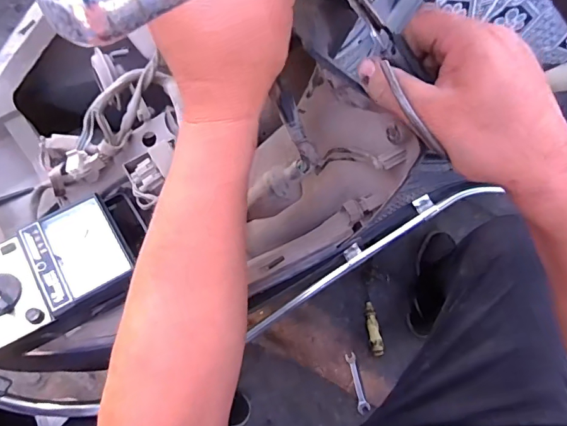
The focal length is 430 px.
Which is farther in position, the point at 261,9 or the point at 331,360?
the point at 331,360

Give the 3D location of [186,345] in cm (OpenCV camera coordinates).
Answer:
(-6.5, 8.9, 28.8)

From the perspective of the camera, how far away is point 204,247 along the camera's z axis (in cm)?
28.2

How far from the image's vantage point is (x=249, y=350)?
1.028 metres

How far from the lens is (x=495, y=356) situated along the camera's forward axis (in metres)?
0.574

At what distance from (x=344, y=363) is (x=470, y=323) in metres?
0.511

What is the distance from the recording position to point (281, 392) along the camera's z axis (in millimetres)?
1005

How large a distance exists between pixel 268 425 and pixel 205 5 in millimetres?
946

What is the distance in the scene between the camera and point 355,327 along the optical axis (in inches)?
42.42

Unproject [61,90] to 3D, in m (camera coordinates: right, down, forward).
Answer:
(-0.307, -0.169, 0.611)

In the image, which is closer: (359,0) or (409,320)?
(359,0)

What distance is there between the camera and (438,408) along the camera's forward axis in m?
0.588

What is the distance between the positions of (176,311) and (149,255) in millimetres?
42

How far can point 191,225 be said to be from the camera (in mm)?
278

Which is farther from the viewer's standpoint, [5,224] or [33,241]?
[5,224]

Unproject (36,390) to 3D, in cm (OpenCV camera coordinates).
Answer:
(-57.1, 41.1, 99.2)

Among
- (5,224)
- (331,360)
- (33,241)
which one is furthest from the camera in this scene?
(331,360)

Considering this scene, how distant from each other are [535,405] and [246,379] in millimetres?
637

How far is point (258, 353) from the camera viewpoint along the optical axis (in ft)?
3.375

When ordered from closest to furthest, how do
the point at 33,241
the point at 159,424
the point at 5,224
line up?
the point at 159,424, the point at 33,241, the point at 5,224

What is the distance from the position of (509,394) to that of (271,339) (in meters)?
0.609

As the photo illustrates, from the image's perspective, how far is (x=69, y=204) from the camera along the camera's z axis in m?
0.501

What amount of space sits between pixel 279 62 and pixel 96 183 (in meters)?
0.320
